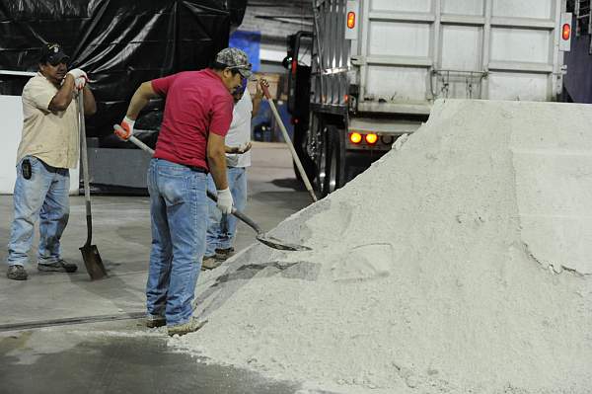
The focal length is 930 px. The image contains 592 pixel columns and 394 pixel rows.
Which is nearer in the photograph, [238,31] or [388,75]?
[388,75]

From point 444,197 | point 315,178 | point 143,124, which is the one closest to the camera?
point 444,197

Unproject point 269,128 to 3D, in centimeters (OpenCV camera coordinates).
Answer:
(-96, -251, 3419)

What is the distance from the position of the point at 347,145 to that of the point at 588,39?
8.35m

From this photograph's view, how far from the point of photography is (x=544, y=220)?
5.82 meters

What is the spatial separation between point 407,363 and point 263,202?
876cm

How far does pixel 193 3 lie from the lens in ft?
42.0

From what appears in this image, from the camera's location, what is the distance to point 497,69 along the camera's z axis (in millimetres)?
10484

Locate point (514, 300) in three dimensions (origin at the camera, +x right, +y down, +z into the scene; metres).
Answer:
(1.25, 0.59, 5.33)

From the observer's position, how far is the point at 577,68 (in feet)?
58.9

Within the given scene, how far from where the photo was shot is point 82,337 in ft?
18.6

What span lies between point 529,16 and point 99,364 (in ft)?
23.5

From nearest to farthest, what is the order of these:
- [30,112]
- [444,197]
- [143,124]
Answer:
[444,197] → [30,112] → [143,124]

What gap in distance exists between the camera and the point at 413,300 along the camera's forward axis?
5434 millimetres

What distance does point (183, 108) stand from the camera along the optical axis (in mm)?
5543

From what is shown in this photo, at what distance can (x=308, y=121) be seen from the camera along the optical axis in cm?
1594

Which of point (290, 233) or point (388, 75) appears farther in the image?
point (388, 75)

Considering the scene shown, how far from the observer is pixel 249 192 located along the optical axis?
50.2ft

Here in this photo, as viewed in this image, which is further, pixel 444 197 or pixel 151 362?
pixel 444 197

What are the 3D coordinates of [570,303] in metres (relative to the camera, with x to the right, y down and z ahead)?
(1.57, 0.61, 5.32)

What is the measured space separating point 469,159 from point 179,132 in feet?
7.01

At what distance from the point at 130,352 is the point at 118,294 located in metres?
1.63

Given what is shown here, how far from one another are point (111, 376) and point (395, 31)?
21.1 feet
